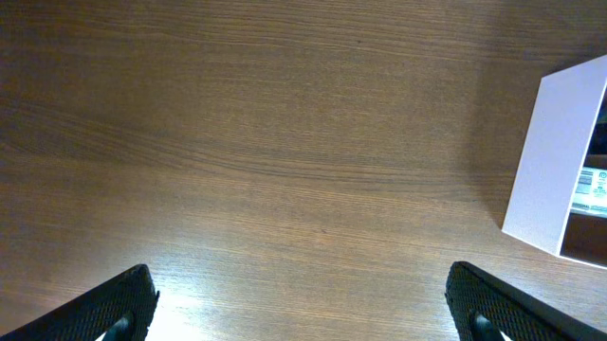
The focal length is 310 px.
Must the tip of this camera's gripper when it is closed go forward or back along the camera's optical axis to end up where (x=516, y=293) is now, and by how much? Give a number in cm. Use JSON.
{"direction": "back", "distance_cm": 2.4}

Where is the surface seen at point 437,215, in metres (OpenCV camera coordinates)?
(0.165, 0.055, 0.383)

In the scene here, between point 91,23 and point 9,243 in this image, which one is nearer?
point 91,23

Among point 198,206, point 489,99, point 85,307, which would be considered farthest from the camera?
point 198,206

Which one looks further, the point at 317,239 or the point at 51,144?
the point at 51,144

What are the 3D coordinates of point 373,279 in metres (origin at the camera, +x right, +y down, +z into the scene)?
(0.087, 0.140, 0.396)

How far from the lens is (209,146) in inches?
16.04

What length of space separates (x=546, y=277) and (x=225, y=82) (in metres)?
0.470

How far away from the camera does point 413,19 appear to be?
0.372 meters

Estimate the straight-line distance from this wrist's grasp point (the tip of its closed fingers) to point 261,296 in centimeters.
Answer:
34.9

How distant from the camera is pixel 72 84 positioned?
42.2 cm

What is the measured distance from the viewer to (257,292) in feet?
1.353

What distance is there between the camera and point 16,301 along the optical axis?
1.479 feet

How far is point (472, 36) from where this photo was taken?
1.203 feet

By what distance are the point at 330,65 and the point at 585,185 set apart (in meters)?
0.319

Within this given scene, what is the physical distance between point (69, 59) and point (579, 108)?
0.608m

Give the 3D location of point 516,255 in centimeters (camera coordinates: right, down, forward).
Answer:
(26.0, 10.4, 37.6)

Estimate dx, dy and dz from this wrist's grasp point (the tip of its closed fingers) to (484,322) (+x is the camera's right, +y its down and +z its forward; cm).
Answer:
(4.8, 0.6, -1.5)

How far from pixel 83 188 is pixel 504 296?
19.96 inches

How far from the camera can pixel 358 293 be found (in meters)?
0.399

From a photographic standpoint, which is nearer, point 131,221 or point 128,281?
point 128,281

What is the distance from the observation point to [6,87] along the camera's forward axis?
1.417ft

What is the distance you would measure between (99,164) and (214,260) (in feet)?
0.688

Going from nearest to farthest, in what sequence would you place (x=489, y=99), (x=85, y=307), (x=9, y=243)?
(x=85, y=307), (x=489, y=99), (x=9, y=243)

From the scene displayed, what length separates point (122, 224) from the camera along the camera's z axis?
0.427 metres

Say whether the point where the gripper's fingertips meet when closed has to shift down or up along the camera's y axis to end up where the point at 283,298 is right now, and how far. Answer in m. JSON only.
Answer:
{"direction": "down", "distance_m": 0.136}

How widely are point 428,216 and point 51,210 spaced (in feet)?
1.706
